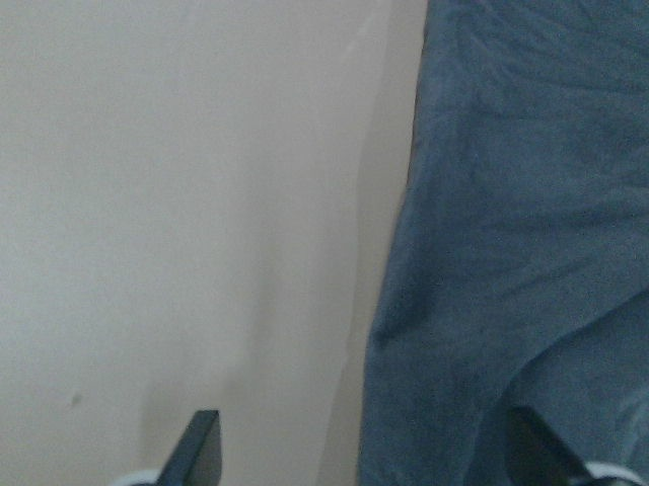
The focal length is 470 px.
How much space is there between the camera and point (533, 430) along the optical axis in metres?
0.128

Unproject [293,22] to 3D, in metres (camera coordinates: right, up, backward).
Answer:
(-0.016, 0.112, -0.237)

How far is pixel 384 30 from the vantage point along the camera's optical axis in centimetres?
25.1

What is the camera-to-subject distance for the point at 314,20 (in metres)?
0.240

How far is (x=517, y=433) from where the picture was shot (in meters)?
0.137

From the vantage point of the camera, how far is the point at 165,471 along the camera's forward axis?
0.365 feet

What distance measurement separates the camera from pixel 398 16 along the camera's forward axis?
25.5 centimetres

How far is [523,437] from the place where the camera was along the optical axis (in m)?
0.132

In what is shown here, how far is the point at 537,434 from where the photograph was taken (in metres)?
0.125

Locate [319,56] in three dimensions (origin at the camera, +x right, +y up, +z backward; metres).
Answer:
(-0.003, 0.096, -0.238)

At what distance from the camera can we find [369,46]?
247mm
